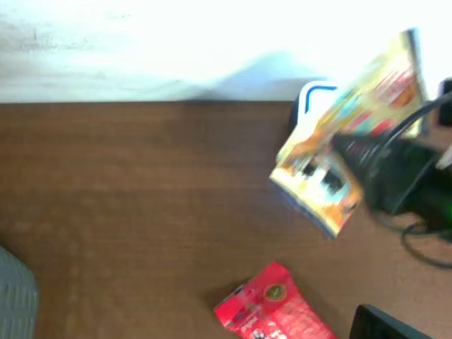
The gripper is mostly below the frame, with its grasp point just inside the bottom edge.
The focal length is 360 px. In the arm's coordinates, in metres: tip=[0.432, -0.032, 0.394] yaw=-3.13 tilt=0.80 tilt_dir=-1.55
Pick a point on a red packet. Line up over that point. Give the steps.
Red packet: at (266, 314)
Spot straight below the gripper: (176, 330)
Gap right in the image ≈ 0.113 m
Gap up in the image ≈ 0.020 m
Image right, in the arm's axes = (cos(yaw), sin(yaw)) = (cos(-3.13), sin(-3.13)) = (-1.000, -0.012)
Image up, in the arm's axes = (-sin(yaw), cos(yaw)) = (0.012, -1.000)
Move = gap right * image right + gap up * image up = 0.113 * (-1.000, -0.012) + 0.020 * (0.012, -1.000) = (-0.113, -0.021) m
Goal = tip + move = (0.432, -0.032) + (-0.113, -0.021) = (0.319, -0.053) m
Distance to move = sqrt((-0.113)^2 + (-0.021)^2) = 0.115 m
Lined up already (within 0.02 m)? 0.115 >= 0.02, so no
